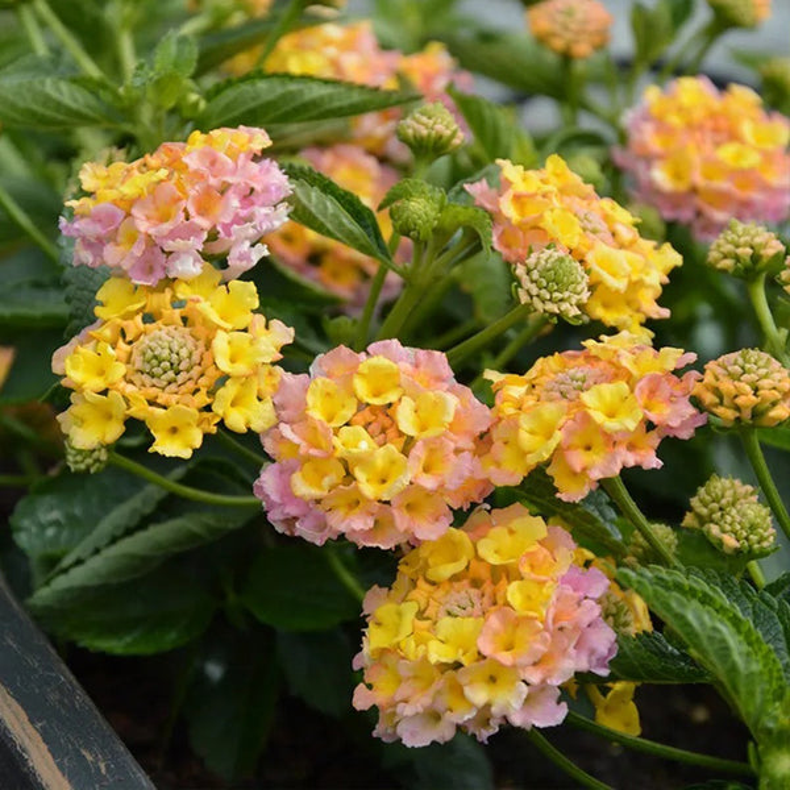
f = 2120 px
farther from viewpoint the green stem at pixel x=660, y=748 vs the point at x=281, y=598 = the point at x=281, y=598
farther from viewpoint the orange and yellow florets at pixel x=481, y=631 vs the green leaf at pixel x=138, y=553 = the green leaf
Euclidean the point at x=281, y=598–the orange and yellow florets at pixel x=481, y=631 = 10.8 cm
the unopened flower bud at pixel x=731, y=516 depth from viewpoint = 35.3 cm
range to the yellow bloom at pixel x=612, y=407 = 33.8 cm
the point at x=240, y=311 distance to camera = 34.8 cm
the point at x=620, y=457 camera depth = 33.6 cm
